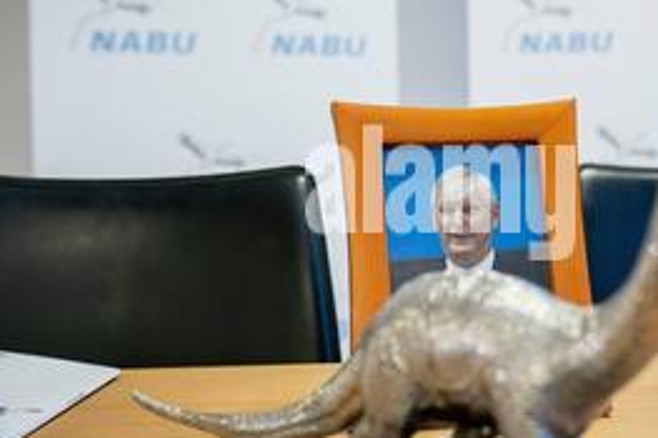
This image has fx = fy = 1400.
Operator: What is the distance between the wooden picture frame at (451, 131) and the black office chair at (123, 269), measured point to point?
Robot: It comes to 0.72 meters.
Operator: Report the depth value at the wooden picture frame.
Robot: 0.99 meters.
Operator: which of point (376, 239) and the black office chair at (123, 269) does the camera see from farther away
Robot: The black office chair at (123, 269) is the more distant one.
Operator: How much more distant from the viewpoint is point (286, 291) than point (421, 381)?
Robot: Depth difference is 0.79 meters.
